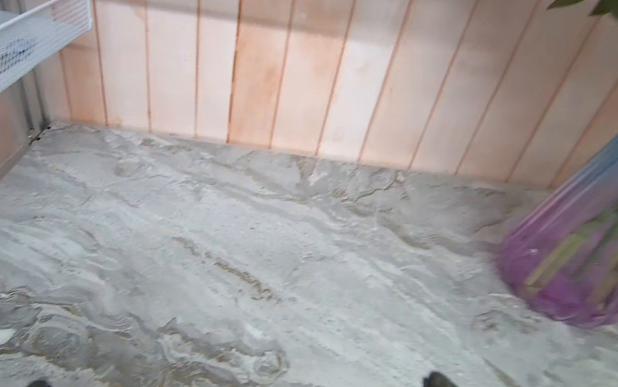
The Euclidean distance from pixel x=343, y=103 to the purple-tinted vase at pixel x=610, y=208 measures 288 millimeters.
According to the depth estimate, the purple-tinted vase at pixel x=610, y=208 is 343 millimeters from the camera.
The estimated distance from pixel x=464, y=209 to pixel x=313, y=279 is 236 millimeters.
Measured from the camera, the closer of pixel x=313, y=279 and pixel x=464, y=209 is pixel x=313, y=279.
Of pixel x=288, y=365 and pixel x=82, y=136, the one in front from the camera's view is pixel x=288, y=365.
